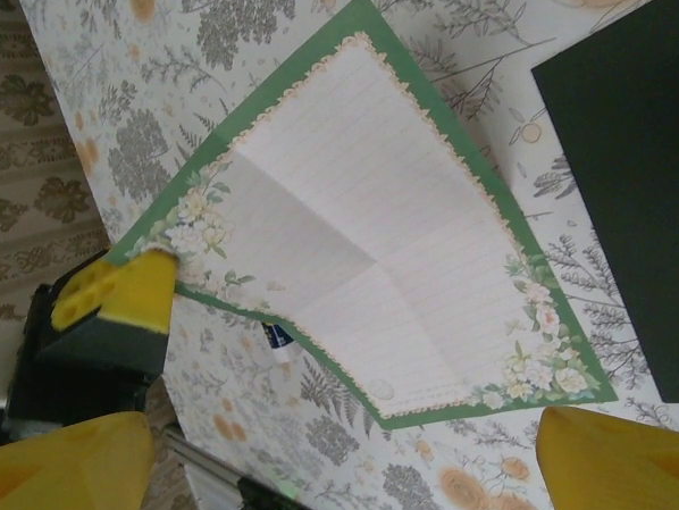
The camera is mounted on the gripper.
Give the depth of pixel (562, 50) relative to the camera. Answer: 7.7 inches
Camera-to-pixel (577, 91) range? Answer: 7.7 inches
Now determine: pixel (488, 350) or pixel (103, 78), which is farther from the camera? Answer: pixel (103, 78)
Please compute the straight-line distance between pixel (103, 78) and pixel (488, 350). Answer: 18.7 inches
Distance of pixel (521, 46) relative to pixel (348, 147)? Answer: 3.8 inches
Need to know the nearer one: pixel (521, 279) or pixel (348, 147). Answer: pixel (348, 147)
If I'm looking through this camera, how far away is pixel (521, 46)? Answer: 8.1 inches
